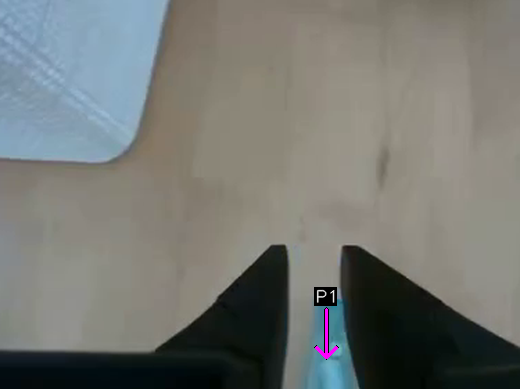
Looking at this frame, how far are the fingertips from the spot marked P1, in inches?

4.2 in

